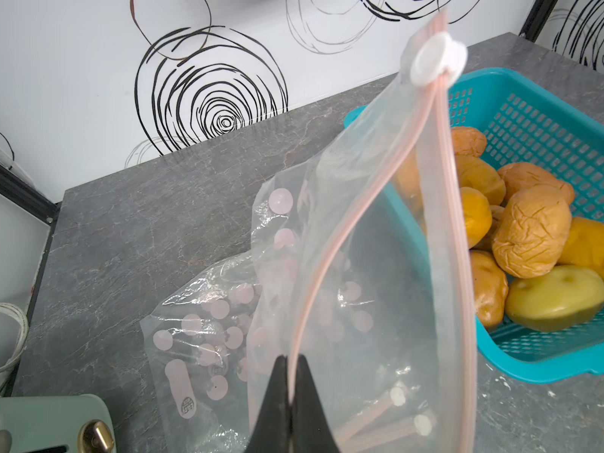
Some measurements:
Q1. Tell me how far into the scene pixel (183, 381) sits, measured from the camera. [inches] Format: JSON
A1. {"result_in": 11.2}

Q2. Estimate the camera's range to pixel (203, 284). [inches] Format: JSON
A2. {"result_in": 12.9}

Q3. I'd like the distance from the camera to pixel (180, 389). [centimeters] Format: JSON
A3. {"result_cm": 28.3}

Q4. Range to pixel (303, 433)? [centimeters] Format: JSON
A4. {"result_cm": 6.1}

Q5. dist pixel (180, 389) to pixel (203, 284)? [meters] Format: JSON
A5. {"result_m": 0.113}

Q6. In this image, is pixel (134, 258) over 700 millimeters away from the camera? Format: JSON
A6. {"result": false}

